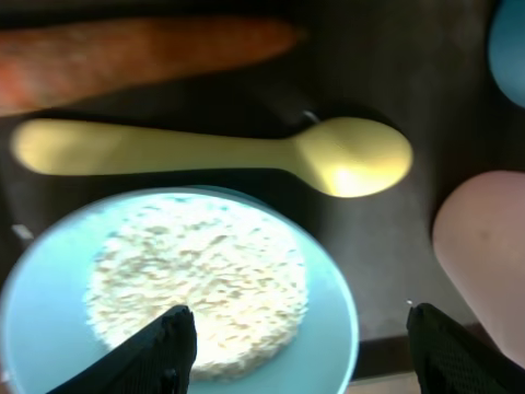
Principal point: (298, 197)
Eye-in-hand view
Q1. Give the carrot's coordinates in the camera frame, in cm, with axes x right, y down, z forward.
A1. (-9.0, -4.2, 11.7)

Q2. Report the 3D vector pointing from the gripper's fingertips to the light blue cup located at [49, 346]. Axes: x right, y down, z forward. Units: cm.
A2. (-8.9, 2.0, 3.2)

